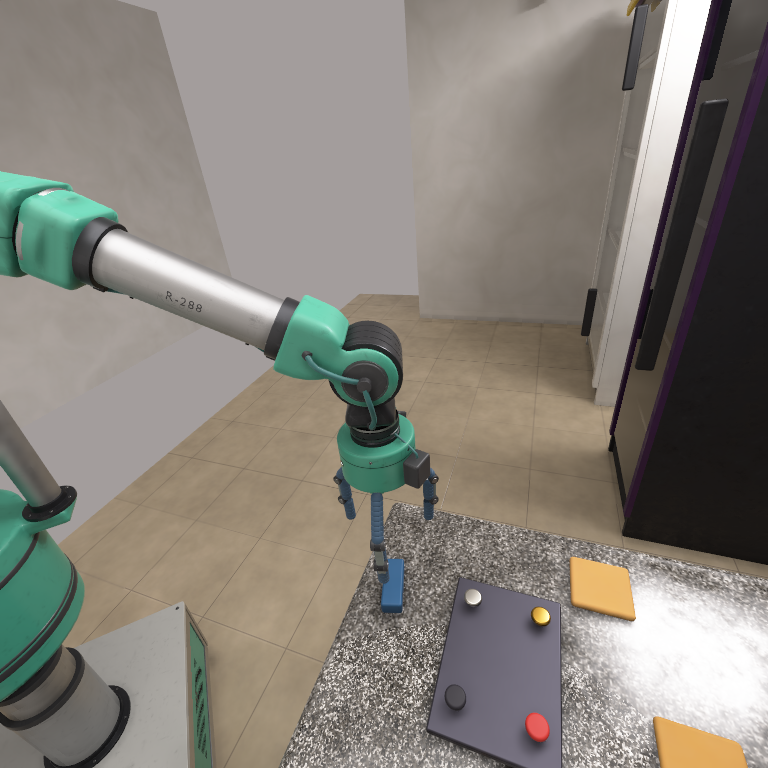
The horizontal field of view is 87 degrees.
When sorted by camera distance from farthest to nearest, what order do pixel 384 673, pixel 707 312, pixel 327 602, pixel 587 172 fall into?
pixel 587 172, pixel 327 602, pixel 707 312, pixel 384 673

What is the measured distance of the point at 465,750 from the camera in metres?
0.50

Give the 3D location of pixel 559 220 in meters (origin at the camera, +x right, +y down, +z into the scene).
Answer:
(1.465, -1.365, 3.357)

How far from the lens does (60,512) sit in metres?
0.78

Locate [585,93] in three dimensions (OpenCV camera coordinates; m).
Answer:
(1.454, -2.096, 2.901)

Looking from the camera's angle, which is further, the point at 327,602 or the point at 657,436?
the point at 327,602

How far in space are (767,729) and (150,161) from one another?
496.3 centimetres

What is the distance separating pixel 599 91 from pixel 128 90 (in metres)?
3.89

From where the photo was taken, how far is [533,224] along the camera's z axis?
11.278 feet

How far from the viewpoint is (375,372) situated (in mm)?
419

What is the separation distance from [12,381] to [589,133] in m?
4.66

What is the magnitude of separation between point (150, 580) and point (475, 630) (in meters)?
1.76

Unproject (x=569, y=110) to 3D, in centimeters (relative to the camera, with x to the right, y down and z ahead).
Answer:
(137.4, -202.6, 297.9)

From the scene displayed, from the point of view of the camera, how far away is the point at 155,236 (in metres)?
3.94

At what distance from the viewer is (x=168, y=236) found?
13.370 feet

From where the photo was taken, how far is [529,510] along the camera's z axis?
6.385 ft

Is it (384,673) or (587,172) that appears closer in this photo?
(384,673)

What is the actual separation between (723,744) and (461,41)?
12.793ft

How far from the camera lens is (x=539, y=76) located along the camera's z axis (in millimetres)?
2940

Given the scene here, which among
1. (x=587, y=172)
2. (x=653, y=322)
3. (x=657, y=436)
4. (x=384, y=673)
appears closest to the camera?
(x=384, y=673)

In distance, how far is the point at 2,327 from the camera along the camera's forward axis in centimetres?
287.9

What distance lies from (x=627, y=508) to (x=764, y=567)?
0.54 meters

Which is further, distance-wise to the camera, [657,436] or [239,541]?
[239,541]
